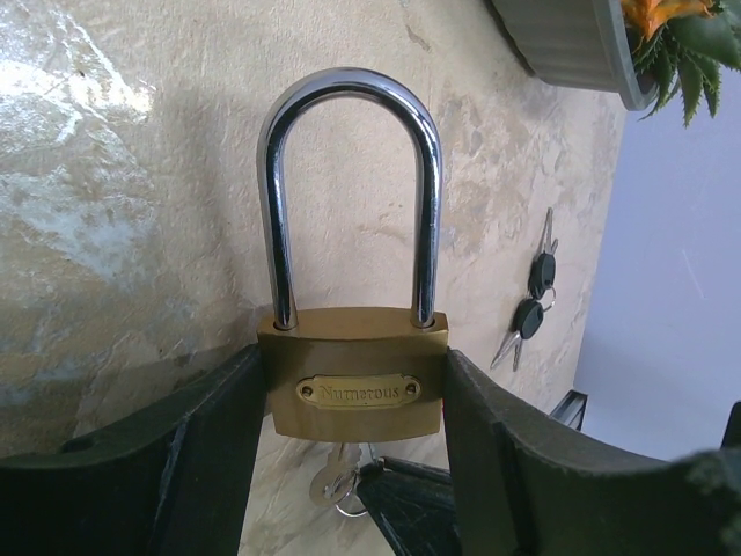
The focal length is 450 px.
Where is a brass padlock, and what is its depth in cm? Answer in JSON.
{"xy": [353, 373], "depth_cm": 13.5}
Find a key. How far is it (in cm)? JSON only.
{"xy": [332, 483], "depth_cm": 19.6}
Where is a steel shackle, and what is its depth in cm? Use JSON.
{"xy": [317, 87], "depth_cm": 10.1}
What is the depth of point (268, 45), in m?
0.129
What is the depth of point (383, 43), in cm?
16.7
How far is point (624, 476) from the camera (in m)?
0.042
